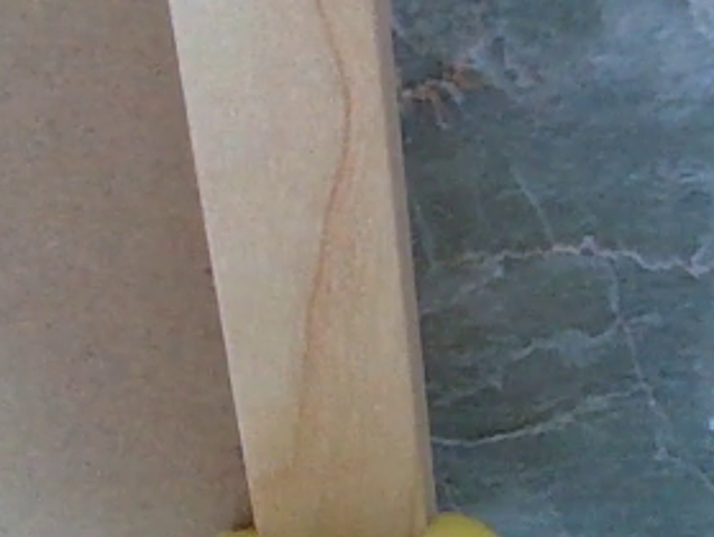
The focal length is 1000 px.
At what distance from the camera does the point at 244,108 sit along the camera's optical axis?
0.258 feet

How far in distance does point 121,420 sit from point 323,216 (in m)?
0.039

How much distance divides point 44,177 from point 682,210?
6.0 centimetres

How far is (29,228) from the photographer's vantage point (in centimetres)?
9.9

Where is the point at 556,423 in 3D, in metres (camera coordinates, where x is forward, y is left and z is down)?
(0.100, -0.020, 0.015)

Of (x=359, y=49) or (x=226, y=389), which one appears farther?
(x=226, y=389)

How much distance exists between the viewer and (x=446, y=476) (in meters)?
0.103

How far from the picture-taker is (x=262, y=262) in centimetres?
8.3

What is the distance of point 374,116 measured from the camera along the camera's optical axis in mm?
77

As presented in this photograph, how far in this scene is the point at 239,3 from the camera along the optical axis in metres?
0.076

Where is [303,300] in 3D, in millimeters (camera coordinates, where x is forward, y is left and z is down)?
(83, 4, 3)

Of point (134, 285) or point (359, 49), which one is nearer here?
point (359, 49)

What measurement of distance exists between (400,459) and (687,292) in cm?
3.1

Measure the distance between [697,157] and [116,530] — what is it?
72mm

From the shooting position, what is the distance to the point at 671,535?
0.104m

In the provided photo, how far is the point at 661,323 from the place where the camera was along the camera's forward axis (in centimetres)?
9.5

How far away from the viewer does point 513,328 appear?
3.79 inches

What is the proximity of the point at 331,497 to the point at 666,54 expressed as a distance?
0.159ft

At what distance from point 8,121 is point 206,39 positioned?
0.028 m

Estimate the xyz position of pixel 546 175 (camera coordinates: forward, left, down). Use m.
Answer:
(0.090, -0.017, -0.009)
